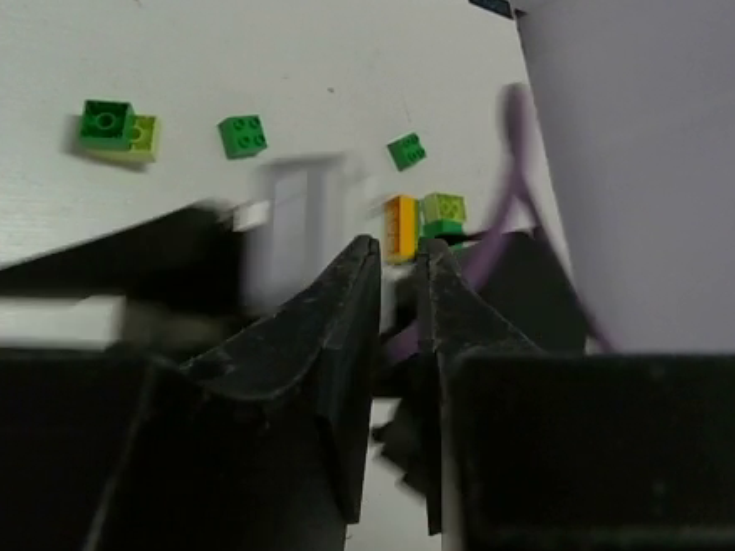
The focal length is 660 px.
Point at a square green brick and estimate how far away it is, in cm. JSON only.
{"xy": [242, 130], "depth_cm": 57.3}
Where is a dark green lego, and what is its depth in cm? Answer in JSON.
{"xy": [406, 150], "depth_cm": 72.0}
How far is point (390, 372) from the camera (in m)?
0.241
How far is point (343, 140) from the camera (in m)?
0.682
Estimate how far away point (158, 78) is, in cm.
55.1
